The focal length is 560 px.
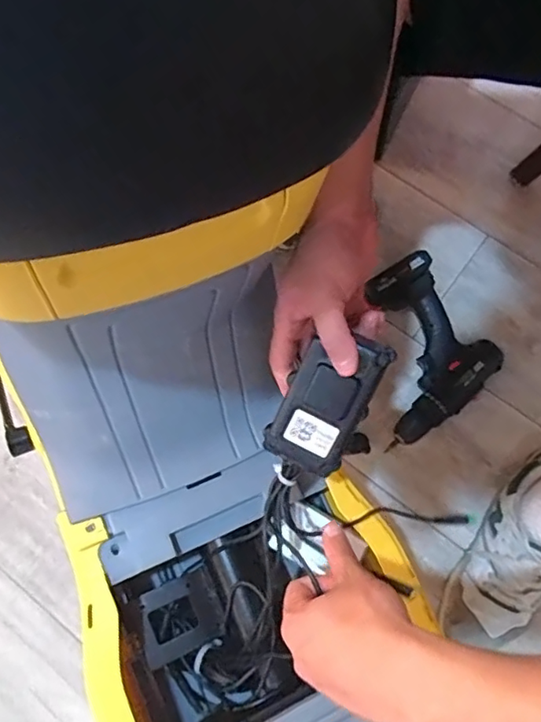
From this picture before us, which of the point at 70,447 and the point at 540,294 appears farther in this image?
the point at 540,294

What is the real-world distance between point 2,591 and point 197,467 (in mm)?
432

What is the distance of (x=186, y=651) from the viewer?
51.1cm

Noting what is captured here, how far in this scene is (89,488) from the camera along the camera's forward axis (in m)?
0.479

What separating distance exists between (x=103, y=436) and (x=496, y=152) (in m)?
0.733

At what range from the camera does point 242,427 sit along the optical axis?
50.3cm

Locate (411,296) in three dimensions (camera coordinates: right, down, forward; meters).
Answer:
(0.191, -0.088, 0.760)

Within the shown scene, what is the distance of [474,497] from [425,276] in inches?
11.84

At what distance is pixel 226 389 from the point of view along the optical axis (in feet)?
1.587

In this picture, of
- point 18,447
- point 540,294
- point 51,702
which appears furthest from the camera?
point 540,294

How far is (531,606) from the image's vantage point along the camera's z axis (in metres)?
0.648

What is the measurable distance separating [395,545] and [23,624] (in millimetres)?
508

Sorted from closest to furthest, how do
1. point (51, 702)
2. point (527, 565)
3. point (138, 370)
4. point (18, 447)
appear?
point (138, 370) → point (18, 447) → point (527, 565) → point (51, 702)

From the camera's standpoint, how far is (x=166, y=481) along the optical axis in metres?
0.485

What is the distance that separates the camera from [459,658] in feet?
0.913

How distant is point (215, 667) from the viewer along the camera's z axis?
0.506m

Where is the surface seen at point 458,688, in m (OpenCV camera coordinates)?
(0.090, 0.157, 0.269)

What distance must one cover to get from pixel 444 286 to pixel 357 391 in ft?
1.549

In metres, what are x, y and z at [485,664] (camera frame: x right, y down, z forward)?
(0.104, 0.147, 0.271)

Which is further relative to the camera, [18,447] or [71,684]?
[71,684]

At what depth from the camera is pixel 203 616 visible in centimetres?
52.3

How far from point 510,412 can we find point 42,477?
0.646 metres

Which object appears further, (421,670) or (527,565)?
(527,565)
